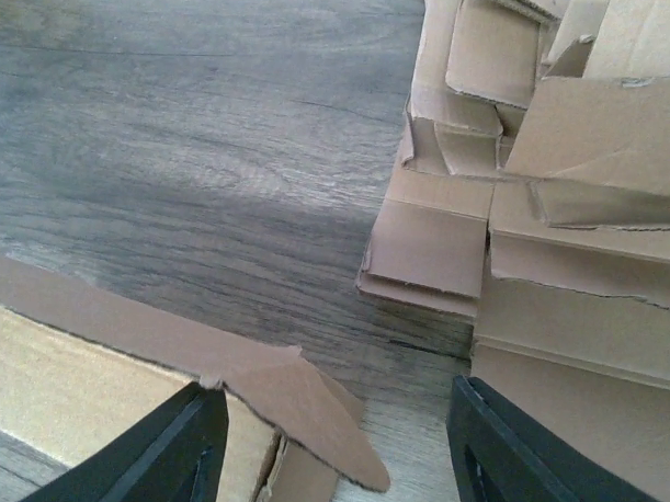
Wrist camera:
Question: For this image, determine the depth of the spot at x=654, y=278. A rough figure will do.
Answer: Estimated at 7 inches.

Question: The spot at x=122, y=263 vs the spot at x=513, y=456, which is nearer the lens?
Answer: The nearer one is the spot at x=513, y=456.

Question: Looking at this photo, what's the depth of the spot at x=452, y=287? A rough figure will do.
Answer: I'd say 8 inches.

